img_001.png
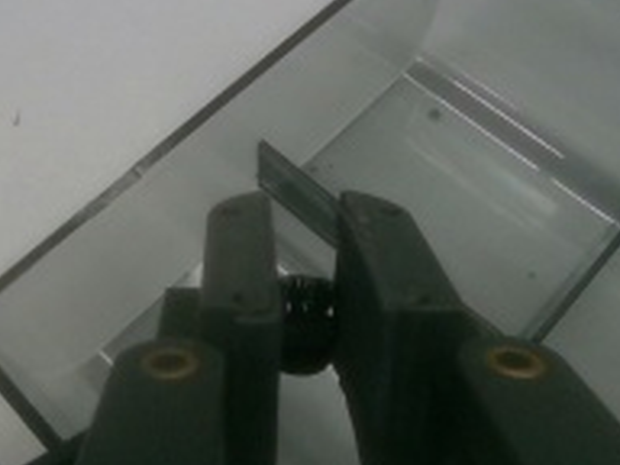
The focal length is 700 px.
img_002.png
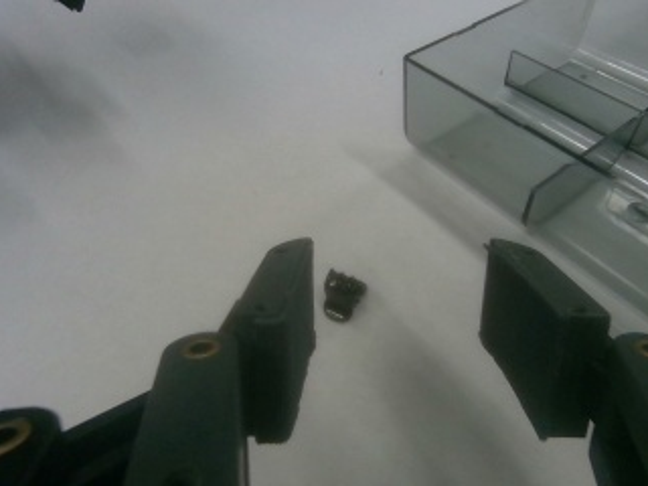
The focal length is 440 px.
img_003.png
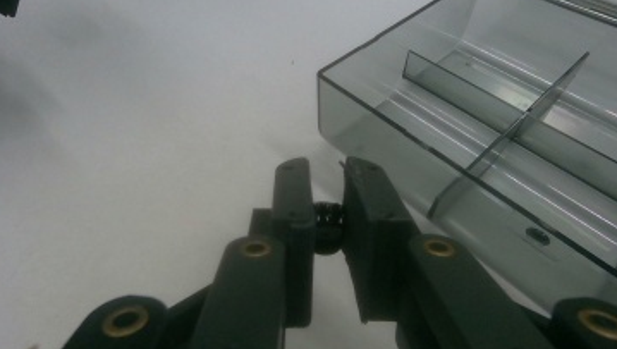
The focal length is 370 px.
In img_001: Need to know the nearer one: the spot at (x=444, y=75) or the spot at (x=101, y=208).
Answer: The spot at (x=101, y=208) is nearer the lens.
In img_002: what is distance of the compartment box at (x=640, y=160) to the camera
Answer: I'd estimate 16.0 cm.
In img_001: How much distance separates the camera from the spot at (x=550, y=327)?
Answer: That's 14.4 cm.
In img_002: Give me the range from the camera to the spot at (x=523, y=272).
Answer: The spot at (x=523, y=272) sits about 7.8 cm away.
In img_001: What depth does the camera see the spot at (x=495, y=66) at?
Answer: The camera is 17.4 cm from the spot at (x=495, y=66).
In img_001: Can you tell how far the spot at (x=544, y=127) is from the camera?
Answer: Close to 16.8 cm.
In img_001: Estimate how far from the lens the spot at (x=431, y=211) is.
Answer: About 15.7 cm.
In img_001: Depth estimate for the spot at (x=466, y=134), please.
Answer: I'd say 16.6 cm.
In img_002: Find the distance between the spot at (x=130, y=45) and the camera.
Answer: The camera is 27.4 cm from the spot at (x=130, y=45).
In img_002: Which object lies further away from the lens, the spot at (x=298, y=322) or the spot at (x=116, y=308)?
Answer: The spot at (x=116, y=308) is the more distant one.
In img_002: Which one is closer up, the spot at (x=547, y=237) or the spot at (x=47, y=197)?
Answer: The spot at (x=547, y=237) is in front.
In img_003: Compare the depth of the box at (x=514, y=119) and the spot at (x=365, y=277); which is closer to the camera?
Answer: the spot at (x=365, y=277)
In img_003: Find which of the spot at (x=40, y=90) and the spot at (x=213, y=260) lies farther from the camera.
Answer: I think the spot at (x=40, y=90).
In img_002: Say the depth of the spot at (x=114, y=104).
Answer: That's 23.6 cm.
